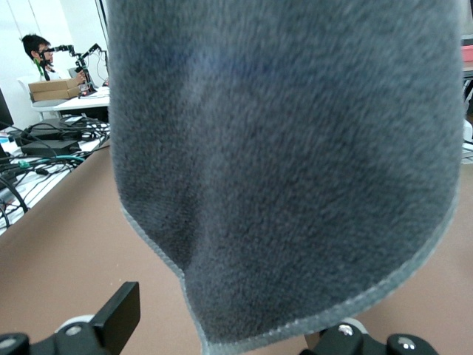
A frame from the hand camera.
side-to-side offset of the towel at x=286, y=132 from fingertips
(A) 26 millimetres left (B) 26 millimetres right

(B)

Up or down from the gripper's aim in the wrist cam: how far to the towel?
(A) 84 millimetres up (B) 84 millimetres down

(A)

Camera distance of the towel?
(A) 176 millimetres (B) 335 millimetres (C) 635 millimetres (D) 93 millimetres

(D)

